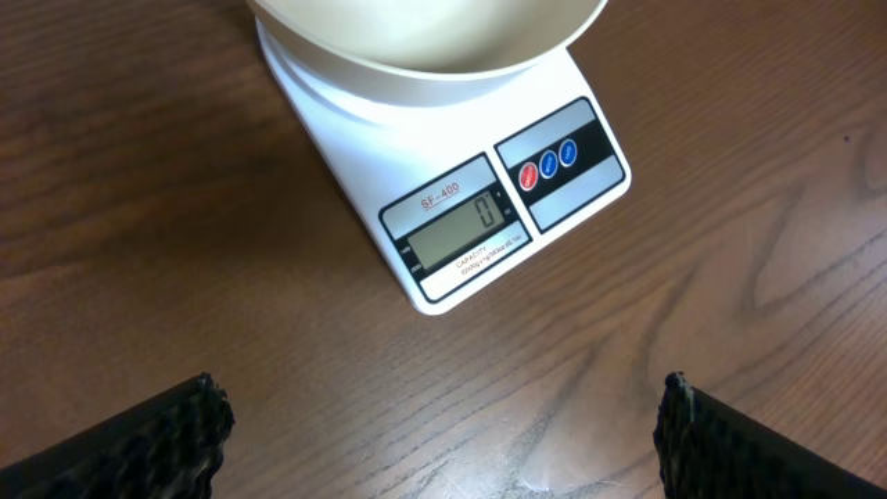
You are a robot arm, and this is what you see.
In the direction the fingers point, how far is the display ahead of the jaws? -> 15.0 cm
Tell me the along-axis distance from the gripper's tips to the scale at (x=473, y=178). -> 15.9 cm
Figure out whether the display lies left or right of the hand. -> right
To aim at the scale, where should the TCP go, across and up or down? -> 1.4 cm to the right; 0.2 cm up
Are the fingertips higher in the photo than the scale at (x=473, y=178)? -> no
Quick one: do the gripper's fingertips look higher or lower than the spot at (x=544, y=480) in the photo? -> higher
